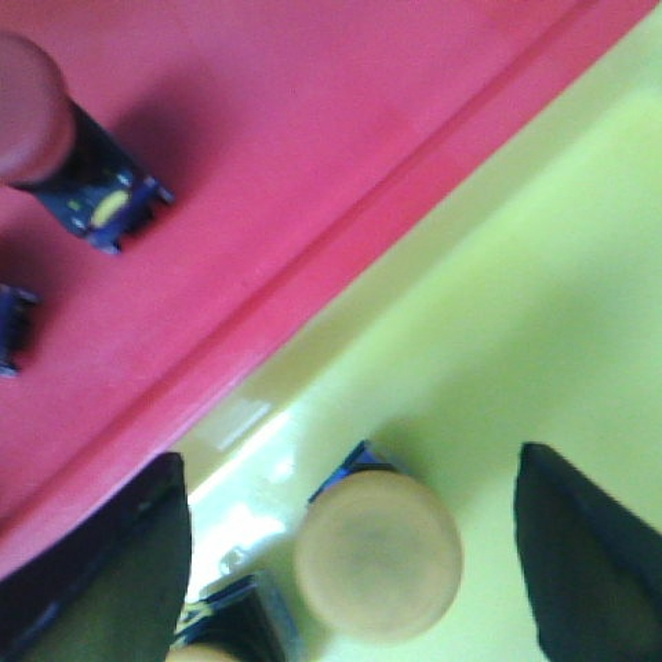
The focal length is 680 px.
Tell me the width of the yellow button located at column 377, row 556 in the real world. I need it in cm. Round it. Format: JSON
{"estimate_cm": 4}
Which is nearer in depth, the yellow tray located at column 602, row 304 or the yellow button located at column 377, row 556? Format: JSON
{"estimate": "yellow button"}
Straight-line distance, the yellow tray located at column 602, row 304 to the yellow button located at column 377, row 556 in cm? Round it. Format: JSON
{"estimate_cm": 12}
